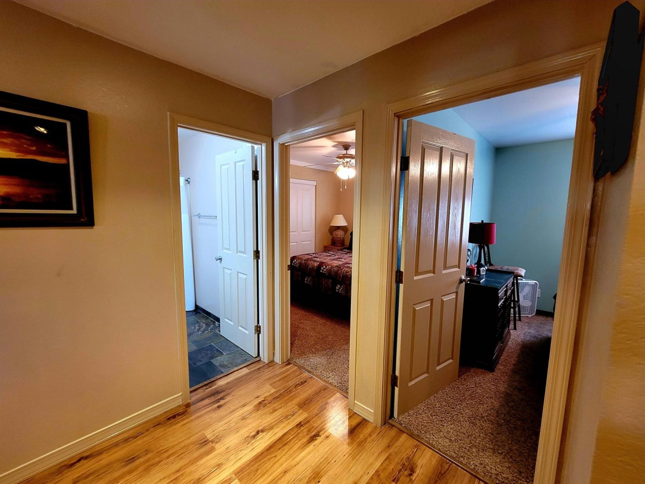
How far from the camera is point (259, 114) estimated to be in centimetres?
229

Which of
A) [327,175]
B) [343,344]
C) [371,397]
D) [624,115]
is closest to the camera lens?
[624,115]

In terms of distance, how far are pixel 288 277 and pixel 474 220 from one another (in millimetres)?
2695

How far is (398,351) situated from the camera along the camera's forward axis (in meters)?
1.82

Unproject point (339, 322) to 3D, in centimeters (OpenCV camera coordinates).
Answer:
(22, 108, 366)

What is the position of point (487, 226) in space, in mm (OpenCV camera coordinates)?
(1700, -164, 2822)

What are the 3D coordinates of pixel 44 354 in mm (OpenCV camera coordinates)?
(-1506, 610, 1479)

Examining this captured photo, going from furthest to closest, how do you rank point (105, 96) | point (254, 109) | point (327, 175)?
point (327, 175) > point (254, 109) > point (105, 96)

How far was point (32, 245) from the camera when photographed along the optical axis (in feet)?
4.62

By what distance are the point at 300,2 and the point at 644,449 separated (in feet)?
5.95

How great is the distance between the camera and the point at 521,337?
3.26 meters

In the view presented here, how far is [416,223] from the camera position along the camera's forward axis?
179 cm

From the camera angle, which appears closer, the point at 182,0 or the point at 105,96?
the point at 182,0

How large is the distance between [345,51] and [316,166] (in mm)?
4172

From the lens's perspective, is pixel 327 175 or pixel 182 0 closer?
pixel 182 0

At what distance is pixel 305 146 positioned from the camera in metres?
4.07

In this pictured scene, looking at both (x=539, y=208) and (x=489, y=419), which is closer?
(x=489, y=419)

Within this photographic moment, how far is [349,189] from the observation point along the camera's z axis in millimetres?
6523

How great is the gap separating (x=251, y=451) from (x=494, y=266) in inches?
144

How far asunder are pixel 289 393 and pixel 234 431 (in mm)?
496

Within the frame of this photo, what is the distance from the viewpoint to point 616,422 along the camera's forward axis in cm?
55

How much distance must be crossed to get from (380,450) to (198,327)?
8.25ft

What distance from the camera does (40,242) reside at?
1.43 meters
